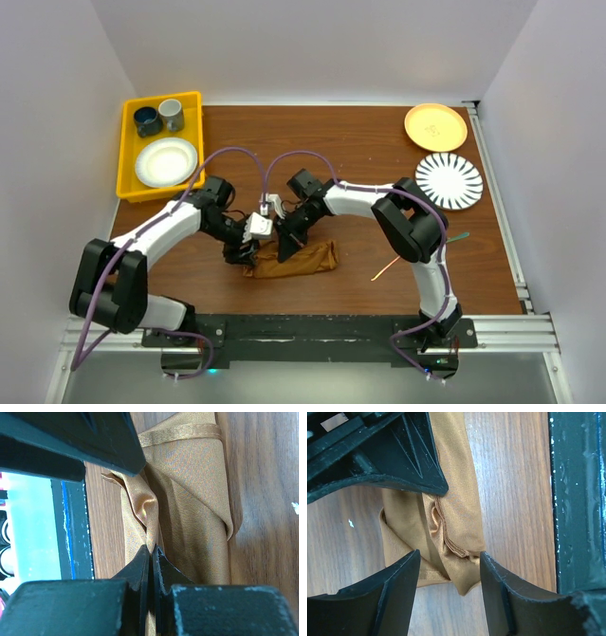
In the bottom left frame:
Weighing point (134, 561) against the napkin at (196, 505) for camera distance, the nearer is point (134, 561).
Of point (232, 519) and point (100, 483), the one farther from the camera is point (100, 483).
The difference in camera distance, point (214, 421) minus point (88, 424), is 5.0 cm.
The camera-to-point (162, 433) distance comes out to 13.5 cm.
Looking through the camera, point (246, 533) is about 11.5 cm away.
